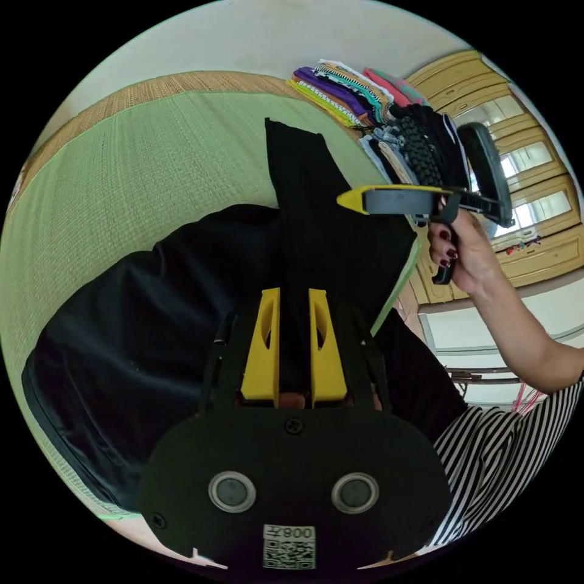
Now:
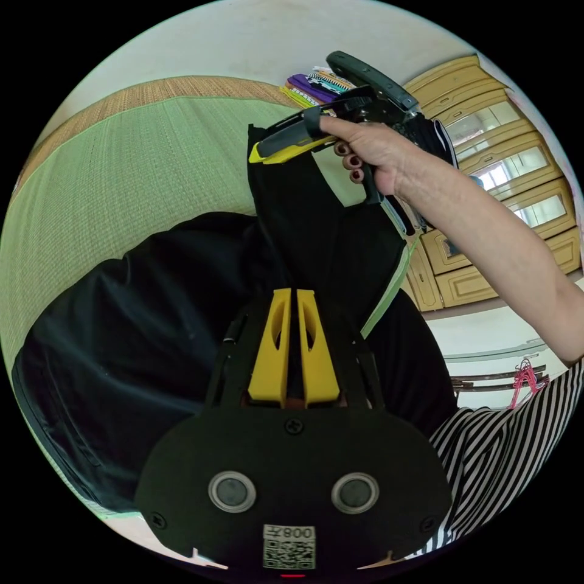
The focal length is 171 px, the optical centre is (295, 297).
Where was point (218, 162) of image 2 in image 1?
[237, 154]
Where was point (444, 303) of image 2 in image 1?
[454, 295]
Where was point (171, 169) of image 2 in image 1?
[191, 161]
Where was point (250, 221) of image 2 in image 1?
[276, 213]
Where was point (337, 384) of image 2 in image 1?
moved
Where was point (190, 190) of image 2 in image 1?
[213, 182]
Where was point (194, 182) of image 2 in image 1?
[216, 175]
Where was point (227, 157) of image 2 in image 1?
[246, 150]
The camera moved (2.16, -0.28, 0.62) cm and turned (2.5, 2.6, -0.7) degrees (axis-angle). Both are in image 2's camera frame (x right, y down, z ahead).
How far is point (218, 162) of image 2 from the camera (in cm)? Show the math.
Same point in image 1: (237, 154)
Lens distortion: too large to triangulate
Estimated depth ≈ 18.5 cm
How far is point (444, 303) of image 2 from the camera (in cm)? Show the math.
Same point in image 1: (454, 295)
Lens distortion: too large to triangulate
Estimated depth ≈ 125.0 cm
